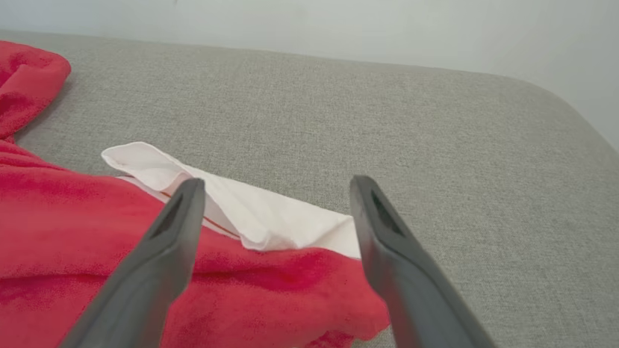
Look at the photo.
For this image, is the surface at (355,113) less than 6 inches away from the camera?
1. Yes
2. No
2
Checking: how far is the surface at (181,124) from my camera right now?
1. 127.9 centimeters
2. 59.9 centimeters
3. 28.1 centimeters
3
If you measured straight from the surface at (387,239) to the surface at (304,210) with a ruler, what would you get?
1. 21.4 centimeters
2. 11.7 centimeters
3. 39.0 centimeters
2
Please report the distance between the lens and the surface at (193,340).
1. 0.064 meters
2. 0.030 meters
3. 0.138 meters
3
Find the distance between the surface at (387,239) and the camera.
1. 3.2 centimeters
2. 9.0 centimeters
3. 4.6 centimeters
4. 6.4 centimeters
2
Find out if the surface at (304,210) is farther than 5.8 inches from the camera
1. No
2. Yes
2
